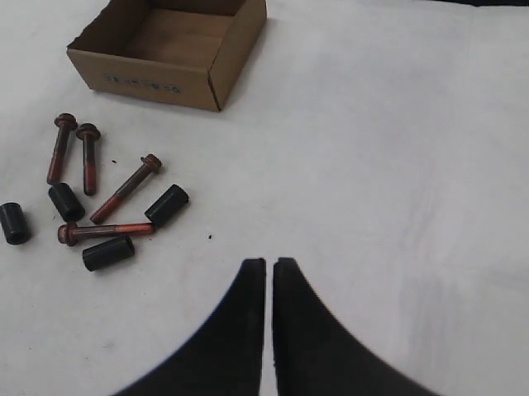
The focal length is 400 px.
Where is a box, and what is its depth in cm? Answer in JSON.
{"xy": [169, 49], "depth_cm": 44.2}
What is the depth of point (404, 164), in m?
0.33
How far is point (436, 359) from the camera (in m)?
0.25
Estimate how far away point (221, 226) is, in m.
0.32
